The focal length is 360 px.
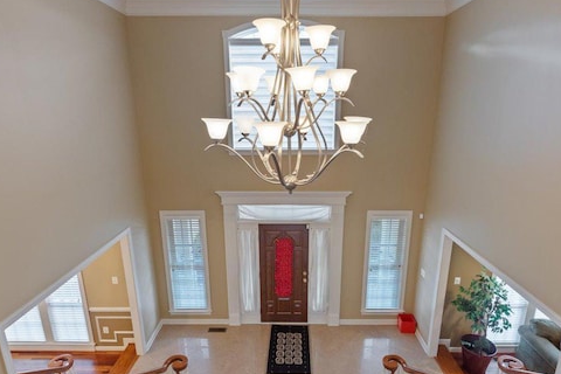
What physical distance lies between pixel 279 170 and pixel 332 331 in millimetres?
4463

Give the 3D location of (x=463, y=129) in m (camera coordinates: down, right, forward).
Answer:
(-0.68, 2.17, 4.23)

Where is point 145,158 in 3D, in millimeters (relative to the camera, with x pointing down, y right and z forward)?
(-416, -1987, 5317)

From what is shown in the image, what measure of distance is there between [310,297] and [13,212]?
4418mm

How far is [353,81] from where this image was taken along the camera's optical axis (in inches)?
196

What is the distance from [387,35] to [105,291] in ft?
18.6

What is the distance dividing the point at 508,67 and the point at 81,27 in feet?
13.9

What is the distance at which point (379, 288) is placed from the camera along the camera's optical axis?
5.92m

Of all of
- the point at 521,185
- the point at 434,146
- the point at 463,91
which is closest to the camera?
the point at 521,185

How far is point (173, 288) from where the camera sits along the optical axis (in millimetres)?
5946

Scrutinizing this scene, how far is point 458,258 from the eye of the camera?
5.27 meters

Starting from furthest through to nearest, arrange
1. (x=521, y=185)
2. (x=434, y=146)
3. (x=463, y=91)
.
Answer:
(x=434, y=146)
(x=463, y=91)
(x=521, y=185)

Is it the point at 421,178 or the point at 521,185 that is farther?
the point at 421,178

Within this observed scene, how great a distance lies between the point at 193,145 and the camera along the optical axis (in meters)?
5.25

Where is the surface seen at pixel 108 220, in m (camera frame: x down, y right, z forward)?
(0.41, -2.07, 4.31)

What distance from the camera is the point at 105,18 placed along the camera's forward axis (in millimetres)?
4260

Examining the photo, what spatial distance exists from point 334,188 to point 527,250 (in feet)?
9.08

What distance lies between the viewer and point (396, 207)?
5.52m

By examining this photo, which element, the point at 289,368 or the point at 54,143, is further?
the point at 289,368

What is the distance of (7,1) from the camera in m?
2.81

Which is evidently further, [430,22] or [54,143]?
[430,22]

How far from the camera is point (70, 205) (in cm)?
357

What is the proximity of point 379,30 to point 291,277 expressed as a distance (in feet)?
12.9
